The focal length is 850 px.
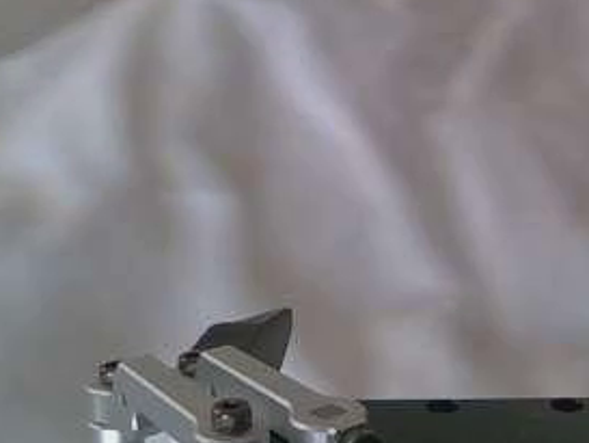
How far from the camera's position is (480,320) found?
1.220 ft

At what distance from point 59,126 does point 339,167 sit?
0.127 meters

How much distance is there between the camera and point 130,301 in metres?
0.322

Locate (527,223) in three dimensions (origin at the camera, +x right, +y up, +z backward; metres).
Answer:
(0.119, -0.002, -0.426)

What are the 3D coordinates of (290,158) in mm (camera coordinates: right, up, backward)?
(-1, 30, -414)

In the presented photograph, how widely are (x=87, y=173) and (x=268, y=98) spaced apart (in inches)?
4.82

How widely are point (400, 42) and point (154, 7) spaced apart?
0.484ft

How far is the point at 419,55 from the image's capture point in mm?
519

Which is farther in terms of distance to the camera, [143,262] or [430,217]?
[430,217]

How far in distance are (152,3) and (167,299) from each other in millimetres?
229

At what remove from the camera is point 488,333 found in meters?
0.367

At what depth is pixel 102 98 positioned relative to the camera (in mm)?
397

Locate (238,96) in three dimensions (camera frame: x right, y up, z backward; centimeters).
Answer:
(-2.7, 6.3, -43.7)

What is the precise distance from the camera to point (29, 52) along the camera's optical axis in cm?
50.4

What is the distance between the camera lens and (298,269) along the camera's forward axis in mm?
366

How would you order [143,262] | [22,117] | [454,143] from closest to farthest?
[143,262] < [22,117] < [454,143]

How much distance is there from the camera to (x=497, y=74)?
0.535 meters

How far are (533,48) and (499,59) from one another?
5.0cm

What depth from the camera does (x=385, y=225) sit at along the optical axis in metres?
0.398

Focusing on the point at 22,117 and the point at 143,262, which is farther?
the point at 22,117

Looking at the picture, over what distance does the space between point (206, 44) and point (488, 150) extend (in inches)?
6.44

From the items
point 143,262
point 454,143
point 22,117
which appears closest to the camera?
point 143,262
